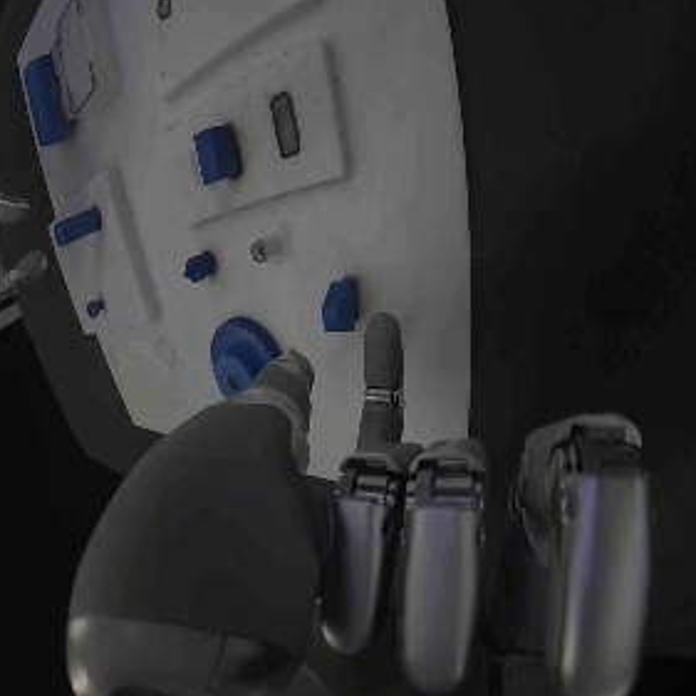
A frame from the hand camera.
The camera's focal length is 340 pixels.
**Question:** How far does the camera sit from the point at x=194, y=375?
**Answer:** Roughly 264 mm.

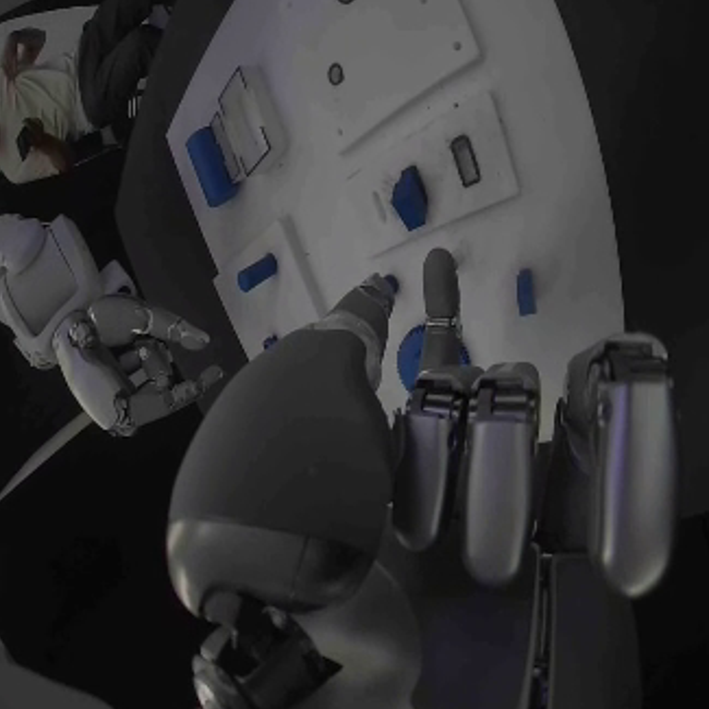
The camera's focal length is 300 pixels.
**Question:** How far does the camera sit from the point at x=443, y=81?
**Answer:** Roughly 138 mm.

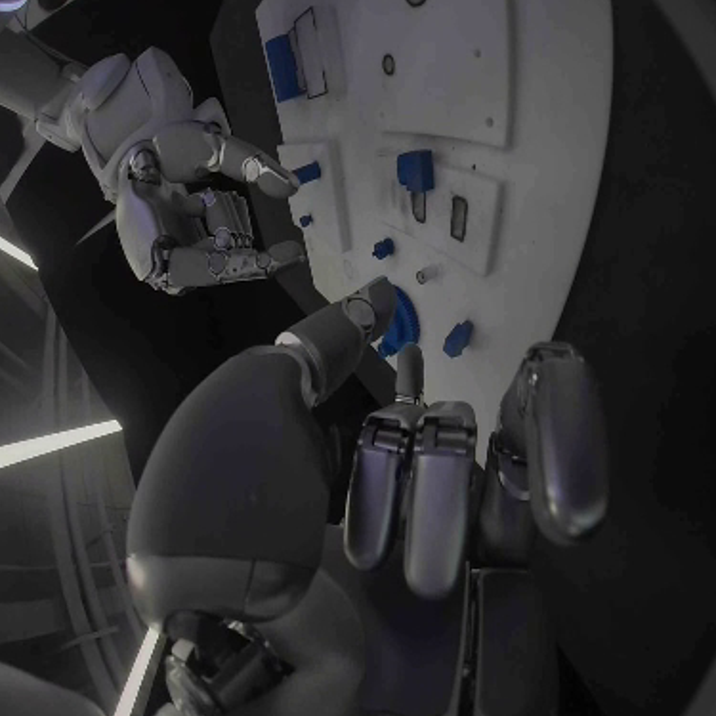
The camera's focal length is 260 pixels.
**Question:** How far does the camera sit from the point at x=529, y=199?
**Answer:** Roughly 119 mm.

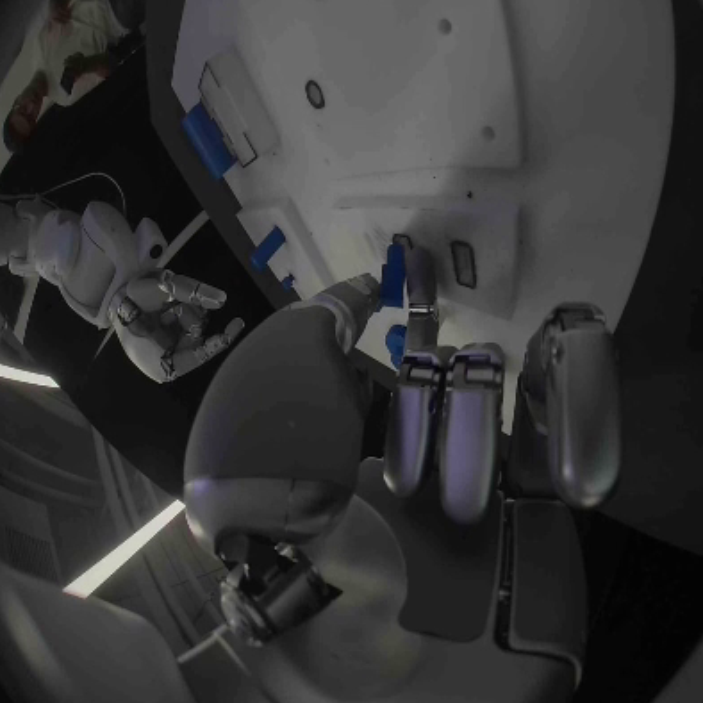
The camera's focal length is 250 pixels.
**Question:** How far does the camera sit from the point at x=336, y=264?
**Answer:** Roughly 224 mm.

